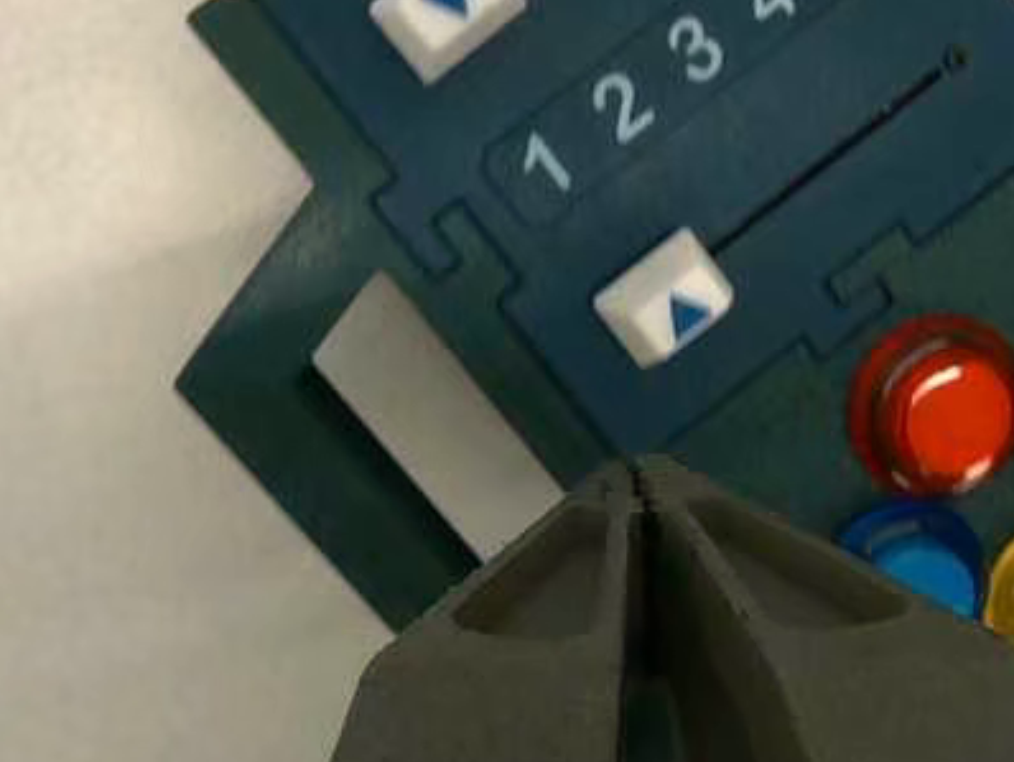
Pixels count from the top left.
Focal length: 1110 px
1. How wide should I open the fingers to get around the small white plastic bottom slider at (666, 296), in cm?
~1.9 centimeters
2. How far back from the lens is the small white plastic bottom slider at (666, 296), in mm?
~166 millimeters
